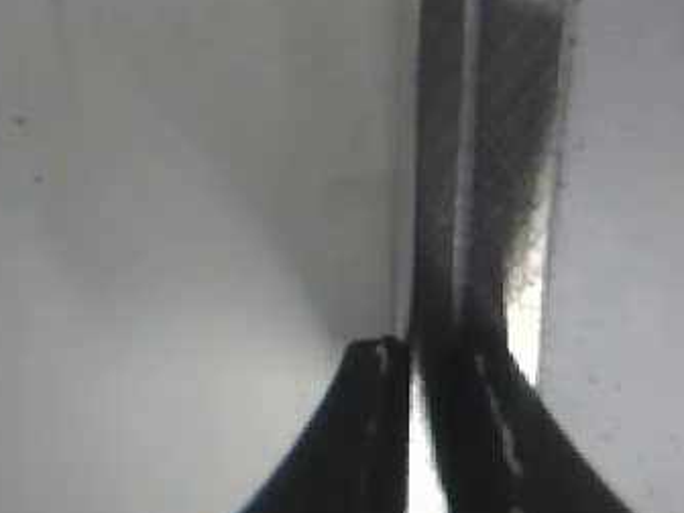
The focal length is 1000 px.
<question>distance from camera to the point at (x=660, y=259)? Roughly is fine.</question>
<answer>~12 cm</answer>
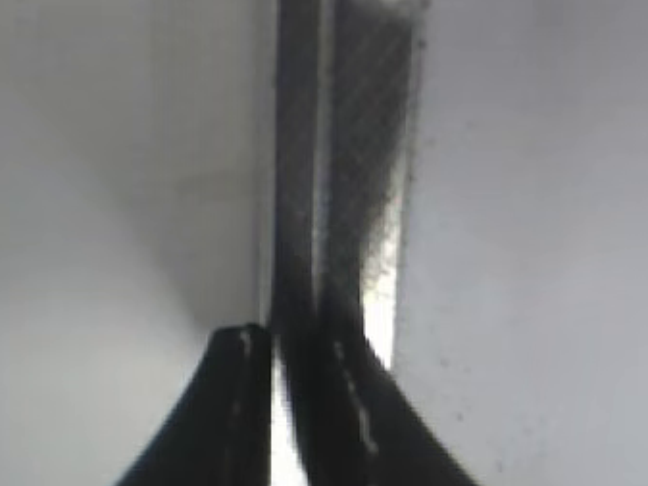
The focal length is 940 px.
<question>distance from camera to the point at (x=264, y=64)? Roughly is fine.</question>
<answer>~11 cm</answer>
